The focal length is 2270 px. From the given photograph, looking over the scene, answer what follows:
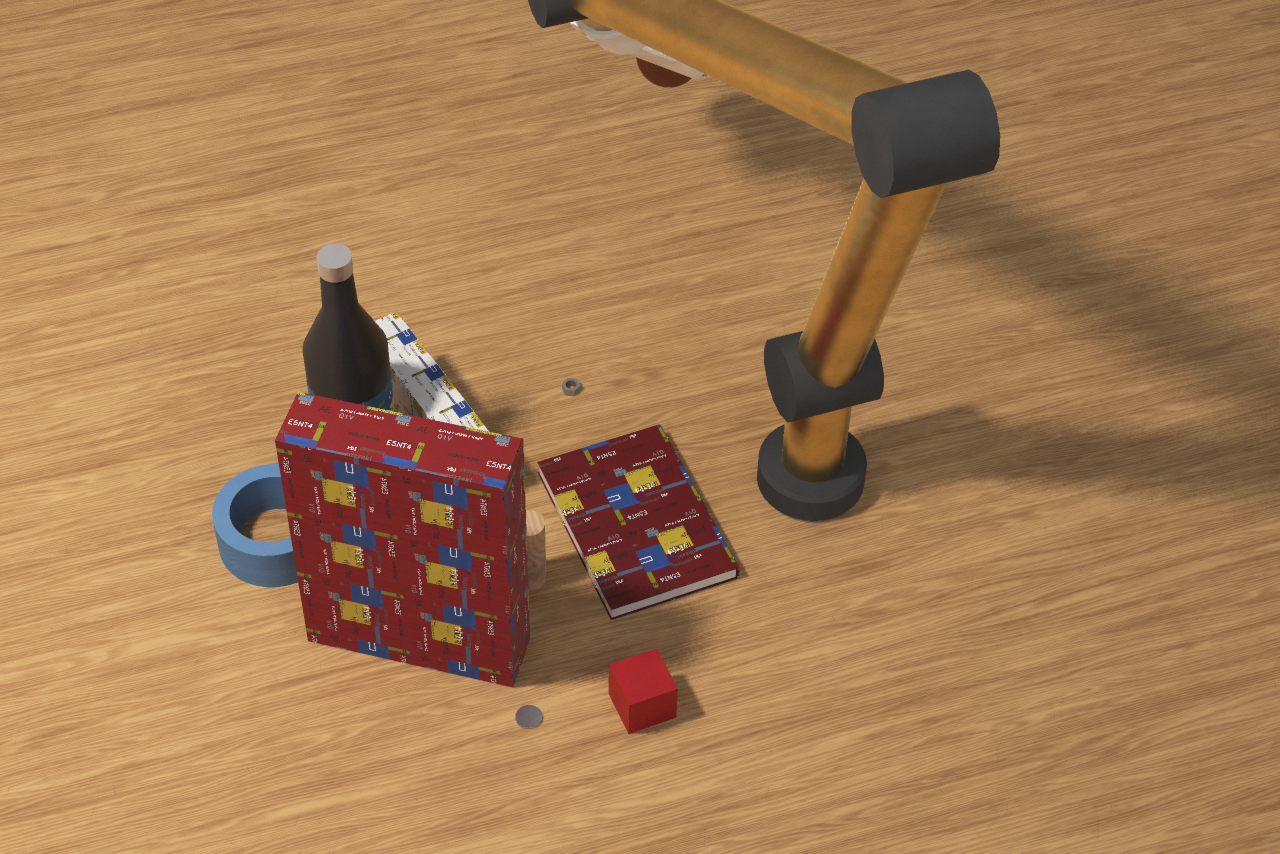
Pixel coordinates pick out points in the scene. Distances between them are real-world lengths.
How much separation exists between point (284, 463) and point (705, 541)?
44.0 cm

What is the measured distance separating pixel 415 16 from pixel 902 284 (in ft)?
2.21

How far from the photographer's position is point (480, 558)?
187.9cm

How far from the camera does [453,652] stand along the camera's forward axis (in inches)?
78.61

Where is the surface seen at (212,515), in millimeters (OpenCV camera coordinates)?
(-391, 81, 2074)

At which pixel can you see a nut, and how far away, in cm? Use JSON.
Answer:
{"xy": [571, 390], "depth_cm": 223.2}

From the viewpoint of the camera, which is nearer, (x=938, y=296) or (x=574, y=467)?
(x=574, y=467)

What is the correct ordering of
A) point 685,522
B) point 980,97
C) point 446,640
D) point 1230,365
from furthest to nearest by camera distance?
point 1230,365 > point 685,522 > point 446,640 > point 980,97

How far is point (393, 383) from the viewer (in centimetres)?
214.4

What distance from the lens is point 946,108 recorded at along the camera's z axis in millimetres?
1649

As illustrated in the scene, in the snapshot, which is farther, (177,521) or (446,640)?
(177,521)

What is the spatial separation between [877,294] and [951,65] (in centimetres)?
79.2

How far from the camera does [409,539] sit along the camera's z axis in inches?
74.19

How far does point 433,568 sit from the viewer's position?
6.258 feet

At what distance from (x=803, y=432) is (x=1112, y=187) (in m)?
0.58

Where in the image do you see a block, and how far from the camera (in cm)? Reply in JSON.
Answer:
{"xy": [642, 691], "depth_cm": 196.1}

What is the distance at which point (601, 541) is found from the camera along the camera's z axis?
6.895ft

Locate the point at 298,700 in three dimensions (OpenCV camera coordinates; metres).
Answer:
(-0.301, 0.241, 2.003)

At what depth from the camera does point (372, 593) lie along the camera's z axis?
6.427 ft
